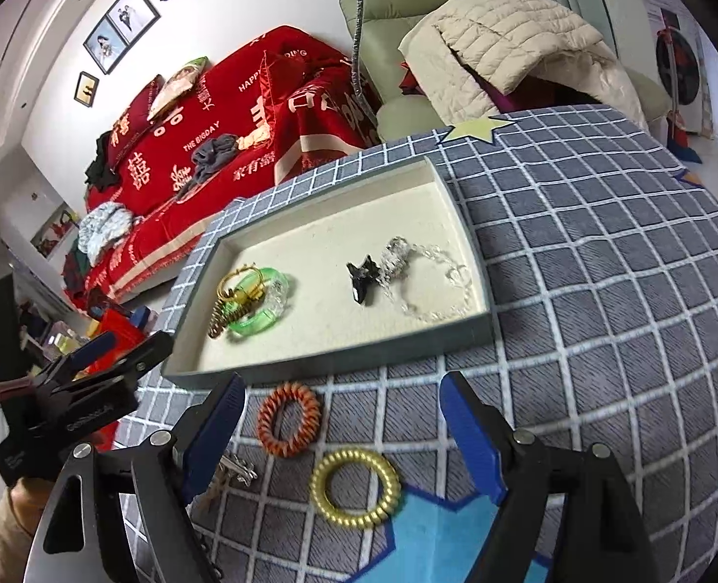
the tray seen at [330, 355] / pixel [229, 91] distance - 1692 millimetres.
camera range to the tray seen at [330, 355] - 184 millimetres.
depth at pixel [431, 53] - 541 millimetres.
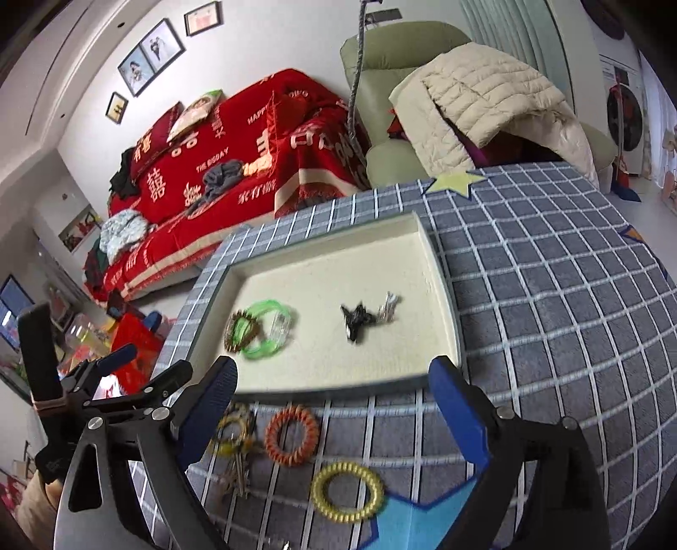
pixel [438, 202] / the shallow cream tray seen at [440, 270] distance - 176 millimetres.
camera range to pixel [291, 247] - 355 millimetres.
depth at the shallow cream tray seen at [440, 270] - 225 millimetres.
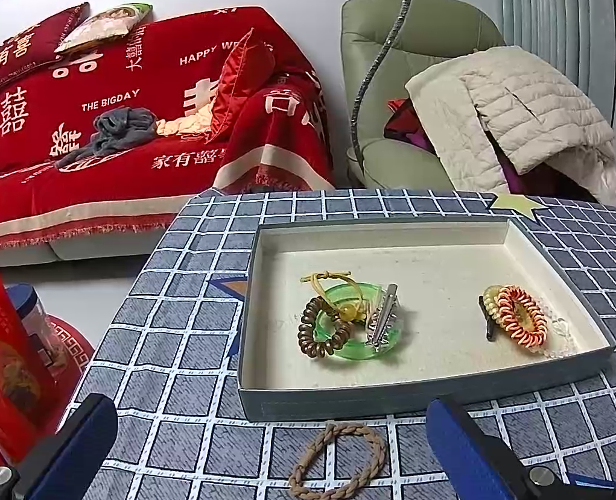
the shallow grey tray seen at [419, 400] / the jacket seen at [478, 118] distance - 703 millimetres.
camera range to the shallow grey tray seen at [419, 400] - 214 millimetres.
depth at pixel [583, 306] - 260 millimetres.
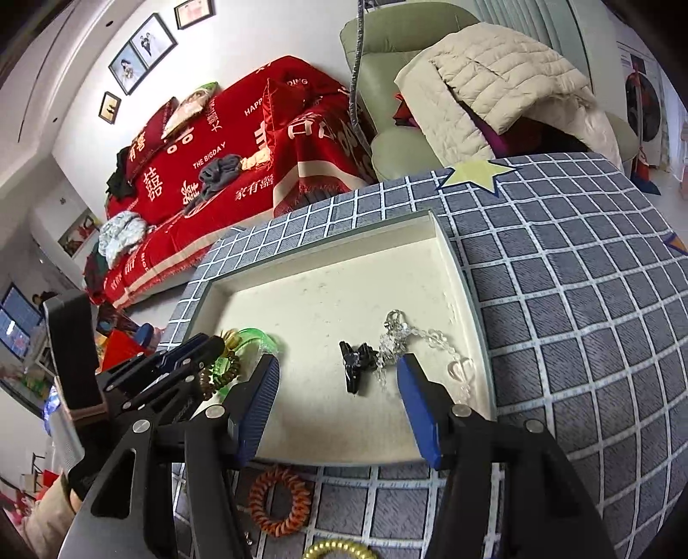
the black hair clip seen at [354, 364] / pixel [468, 314] distance - 87 millimetres.
camera range to pixel [213, 208] - 1076 millimetres.
depth at the black hair clip seen at [354, 364] - 183 millimetres.
